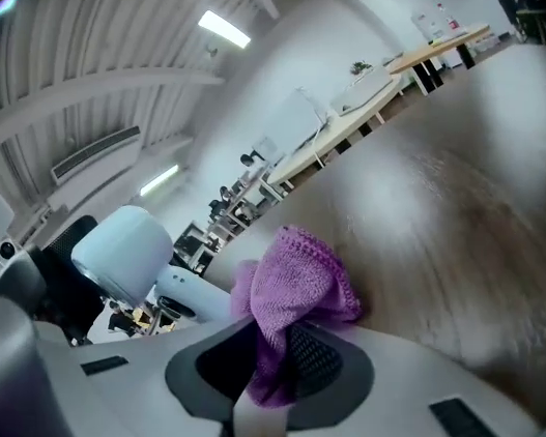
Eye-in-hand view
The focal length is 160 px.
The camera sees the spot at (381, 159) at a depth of 18.1 cm.
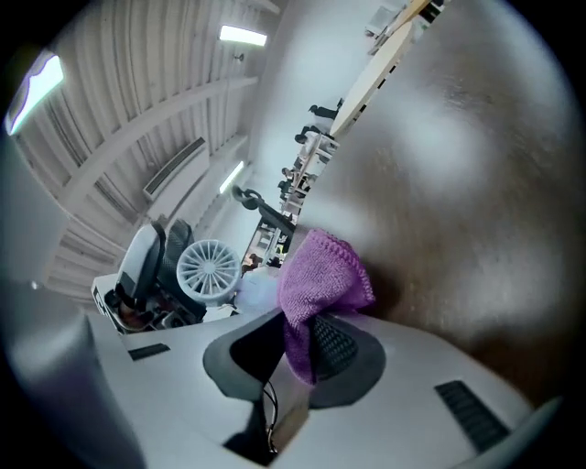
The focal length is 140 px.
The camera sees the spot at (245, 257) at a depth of 375.8 cm.
